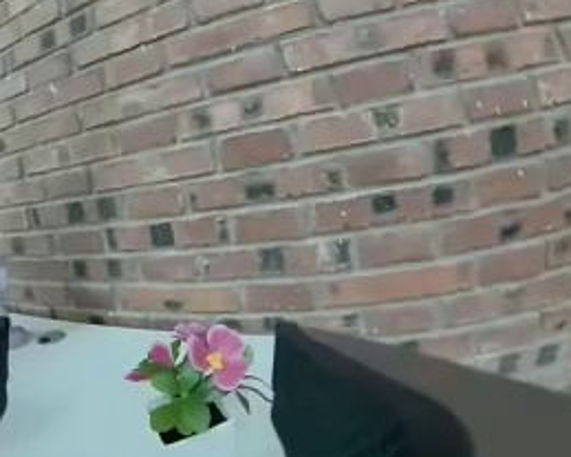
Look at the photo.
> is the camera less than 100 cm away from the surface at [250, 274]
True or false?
true
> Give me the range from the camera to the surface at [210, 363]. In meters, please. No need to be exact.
From where the picture was taken, the surface at [210, 363] is about 0.27 m away.
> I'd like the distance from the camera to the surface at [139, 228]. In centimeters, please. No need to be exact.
The range from the camera to the surface at [139, 228] is 54 cm.
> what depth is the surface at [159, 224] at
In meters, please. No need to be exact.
Seen from the camera, the surface at [159, 224] lies at a depth of 0.54 m.
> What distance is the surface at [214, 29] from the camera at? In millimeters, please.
The surface at [214, 29] sits 450 mm from the camera.
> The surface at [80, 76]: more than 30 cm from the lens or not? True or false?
true
